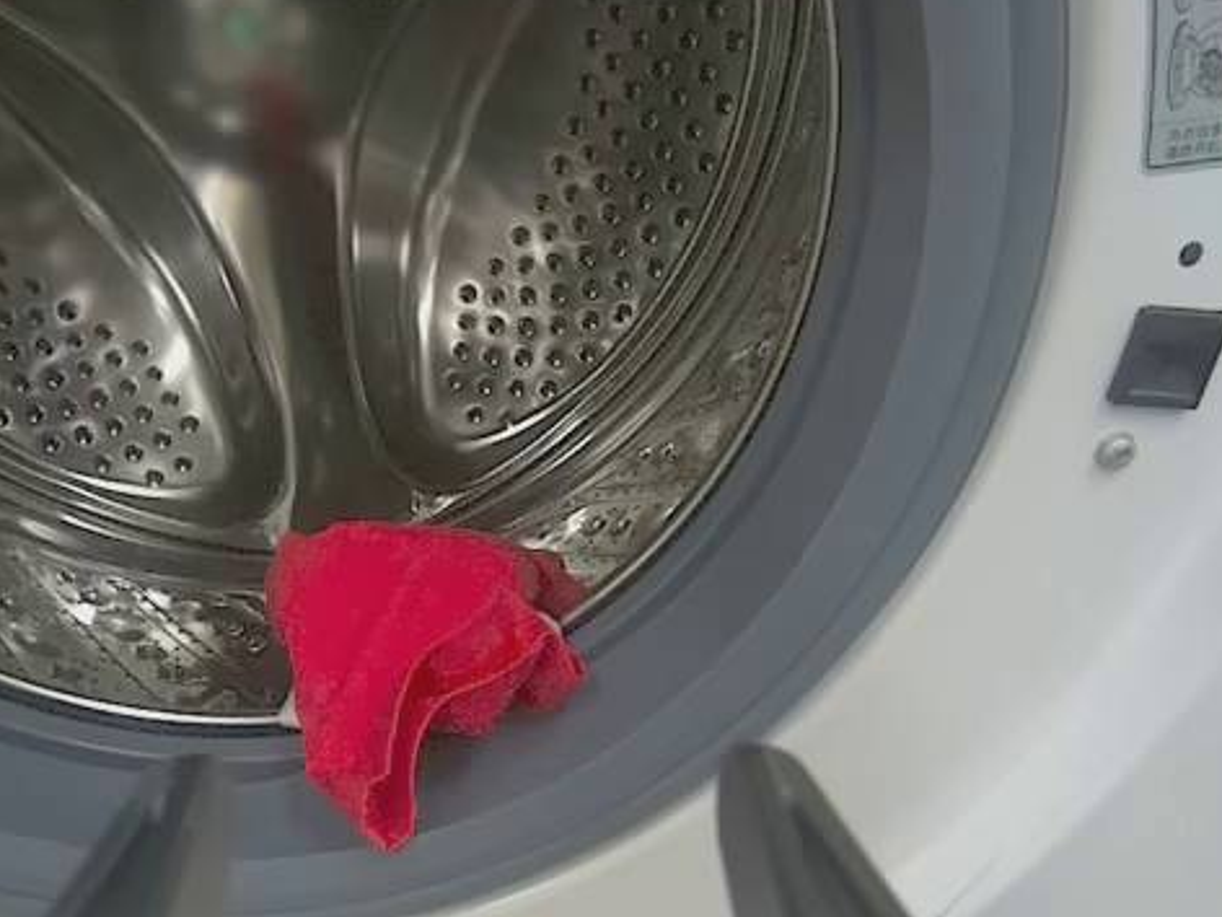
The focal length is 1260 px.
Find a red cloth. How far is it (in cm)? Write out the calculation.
Pixel: (407, 604)
Edge pixels: (304, 727), (509, 544)
Size in pixels = sqrt((509 - 304)^2 + (727 - 544)^2) = 275 px
Actual size: about 7.1 cm
Distance = focal length * actual size / size in pixels = 1260 * 7.1 / 275 = 32.5 cm
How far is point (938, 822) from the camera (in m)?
0.318
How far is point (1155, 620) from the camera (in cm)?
29.0
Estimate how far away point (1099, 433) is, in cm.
26.7
